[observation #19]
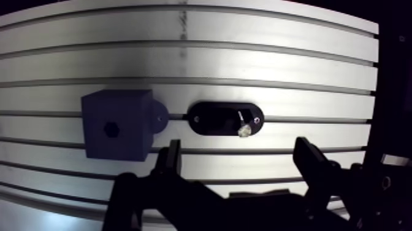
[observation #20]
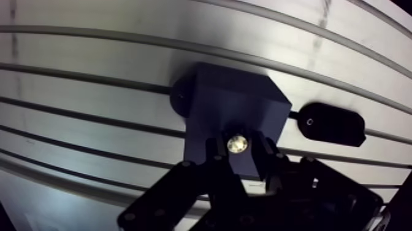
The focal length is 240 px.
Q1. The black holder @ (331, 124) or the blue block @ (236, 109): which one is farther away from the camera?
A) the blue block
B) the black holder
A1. B

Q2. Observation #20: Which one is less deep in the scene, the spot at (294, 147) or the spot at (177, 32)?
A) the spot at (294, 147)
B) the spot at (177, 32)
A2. B

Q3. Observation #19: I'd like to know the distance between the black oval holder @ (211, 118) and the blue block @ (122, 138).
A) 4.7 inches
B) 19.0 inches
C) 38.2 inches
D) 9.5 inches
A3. A

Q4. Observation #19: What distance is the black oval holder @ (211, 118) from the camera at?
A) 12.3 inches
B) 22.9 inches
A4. A

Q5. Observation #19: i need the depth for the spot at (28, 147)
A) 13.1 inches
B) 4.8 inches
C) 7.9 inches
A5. A

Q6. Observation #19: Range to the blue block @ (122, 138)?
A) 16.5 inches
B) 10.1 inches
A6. B

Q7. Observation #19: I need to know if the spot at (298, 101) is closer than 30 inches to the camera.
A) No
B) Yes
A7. B

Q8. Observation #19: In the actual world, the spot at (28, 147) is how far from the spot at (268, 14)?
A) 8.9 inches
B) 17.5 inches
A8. B

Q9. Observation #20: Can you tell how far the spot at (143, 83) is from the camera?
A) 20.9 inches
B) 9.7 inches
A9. B

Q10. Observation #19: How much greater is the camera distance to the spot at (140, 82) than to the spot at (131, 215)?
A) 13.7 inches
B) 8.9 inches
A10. B

